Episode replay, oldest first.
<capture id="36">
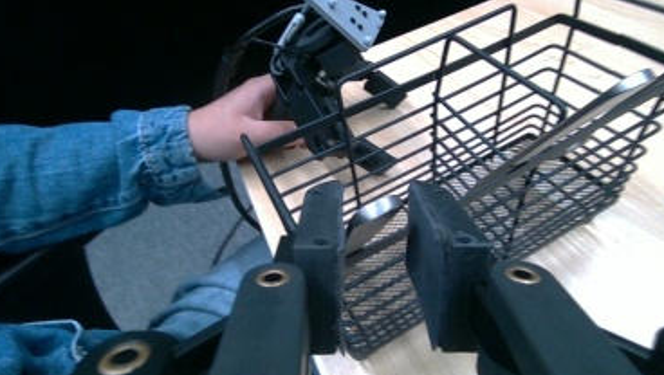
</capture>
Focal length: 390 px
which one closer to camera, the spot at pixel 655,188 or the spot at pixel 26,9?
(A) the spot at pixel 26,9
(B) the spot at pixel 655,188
B

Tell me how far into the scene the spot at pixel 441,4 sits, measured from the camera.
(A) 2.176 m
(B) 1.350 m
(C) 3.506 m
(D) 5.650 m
B

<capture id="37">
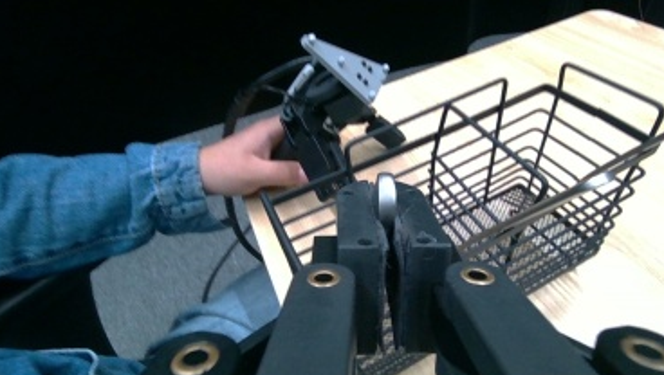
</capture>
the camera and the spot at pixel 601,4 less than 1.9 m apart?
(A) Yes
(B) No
A

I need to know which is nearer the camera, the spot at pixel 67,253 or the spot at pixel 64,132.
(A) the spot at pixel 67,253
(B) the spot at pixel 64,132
A

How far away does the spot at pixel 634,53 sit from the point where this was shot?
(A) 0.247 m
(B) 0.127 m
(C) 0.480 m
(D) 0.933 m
C

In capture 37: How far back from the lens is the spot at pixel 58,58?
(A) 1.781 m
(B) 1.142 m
B

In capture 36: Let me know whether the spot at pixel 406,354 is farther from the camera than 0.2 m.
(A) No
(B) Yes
B

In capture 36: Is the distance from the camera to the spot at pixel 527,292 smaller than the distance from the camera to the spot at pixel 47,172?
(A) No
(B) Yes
B

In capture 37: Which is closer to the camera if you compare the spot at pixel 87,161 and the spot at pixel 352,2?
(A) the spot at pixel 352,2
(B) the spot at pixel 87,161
B

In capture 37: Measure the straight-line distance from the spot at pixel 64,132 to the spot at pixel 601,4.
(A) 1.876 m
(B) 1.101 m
A

